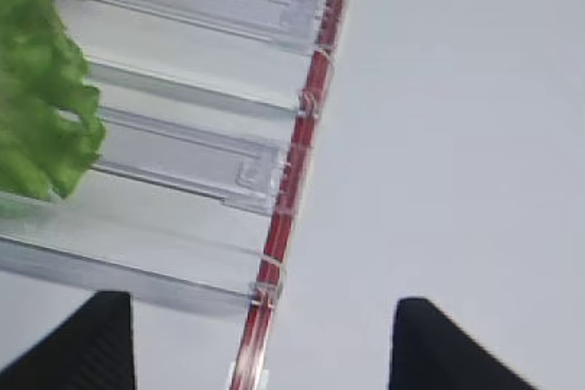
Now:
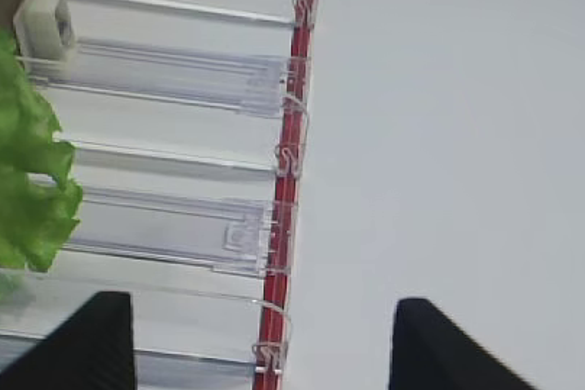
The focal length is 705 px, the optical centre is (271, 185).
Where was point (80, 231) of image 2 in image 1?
[102, 157]
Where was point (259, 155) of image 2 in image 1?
[283, 93]
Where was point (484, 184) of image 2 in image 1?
[500, 148]
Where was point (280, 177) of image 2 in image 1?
[300, 117]
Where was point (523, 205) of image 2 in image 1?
[534, 173]
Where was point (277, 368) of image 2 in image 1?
[271, 304]
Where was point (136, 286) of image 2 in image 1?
[151, 211]
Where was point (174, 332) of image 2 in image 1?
[181, 260]
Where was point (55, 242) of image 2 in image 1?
[78, 171]
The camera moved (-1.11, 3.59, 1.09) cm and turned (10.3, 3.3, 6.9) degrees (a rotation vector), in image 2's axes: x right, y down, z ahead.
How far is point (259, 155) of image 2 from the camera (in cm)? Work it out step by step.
Match in image 1: (283, 93)
Lens distortion: small
Corrected for the turn = (283, 93) rotated by (-10.3, -3.3, -6.9) degrees = (239, 222)
Parallax in y = 222 - 155 = 67 px
Pixels from centre = 222 - 185 = 37 px
Depth = (focal length × move down - pixels from centre × move ahead) / parallax = (705 × 3.59 - 37 × 1.09) / 67 = (2530.95 - 40.33) / 67 = 2490.62 / 67 = 37.2 cm
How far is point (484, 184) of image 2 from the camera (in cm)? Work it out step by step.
Match in image 1: (500, 148)
Lens distortion: small
Corrected for the turn = (500, 148) rotated by (-10.3, -3.3, -6.9) degrees = (458, 250)
Parallax in y = 250 - 184 = 66 px
Pixels from centre = 250 - 185 = 65 px
Depth = (focal length × move down - pixels from centre × move ahead) / parallax = (705 × 3.59 - 65 × 1.09) / 66 = (2530.95 - 70.85) / 66 = 2460.1 / 66 = 37.3 cm
